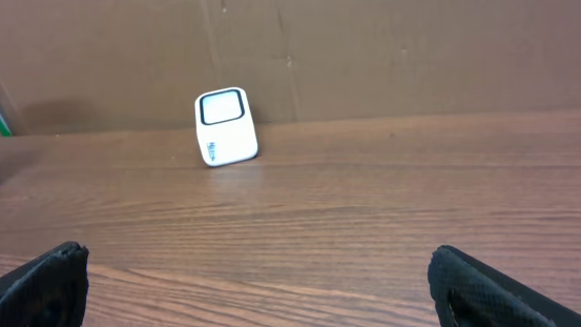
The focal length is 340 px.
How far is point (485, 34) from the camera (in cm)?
49.8
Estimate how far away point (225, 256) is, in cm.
36.4
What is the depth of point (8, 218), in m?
0.514
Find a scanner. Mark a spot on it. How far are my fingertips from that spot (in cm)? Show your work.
Where the fingertips would meet: at (266, 261), depth ~ 9.5 cm
Scanner: at (225, 124), depth ~ 53.5 cm
Forward = object depth - fingertip depth = 53.5 - 9.5 = 44.0 cm
Right of the fingertips ~ -6.5 cm
Down from the fingertips ~ -5.3 cm
Distance = sqrt(forward**2 + right**2 + down**2) = sqrt(44.0**2 + (-6.5)**2 + (-5.3)**2) = 44.8 cm
